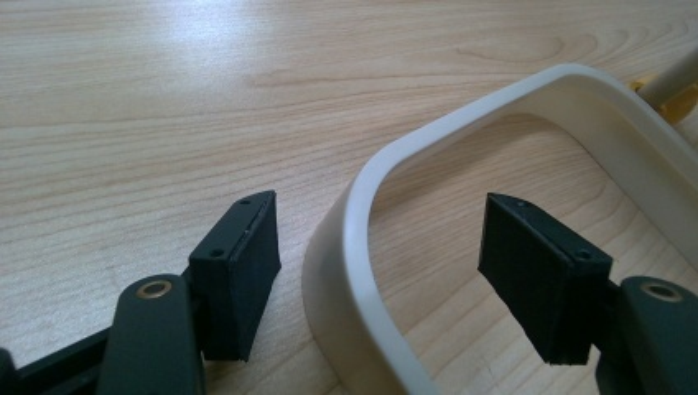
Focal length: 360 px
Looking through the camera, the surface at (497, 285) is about 9 cm away.
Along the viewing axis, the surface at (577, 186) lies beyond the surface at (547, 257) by 10 cm.
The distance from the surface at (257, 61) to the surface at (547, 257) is 12 cm.
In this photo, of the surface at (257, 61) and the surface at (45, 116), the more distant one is the surface at (257, 61).
